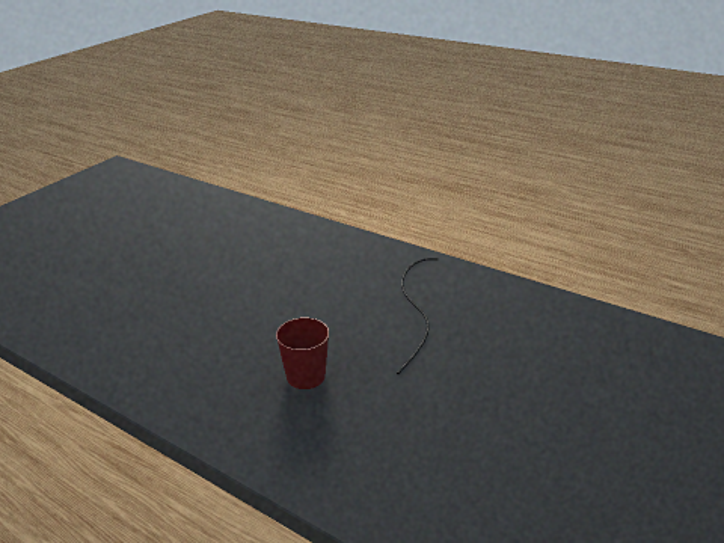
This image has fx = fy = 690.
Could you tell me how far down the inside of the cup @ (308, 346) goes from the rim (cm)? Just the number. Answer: 6.1
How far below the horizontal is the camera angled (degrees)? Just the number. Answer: 33
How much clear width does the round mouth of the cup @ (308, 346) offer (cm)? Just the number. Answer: 6.3
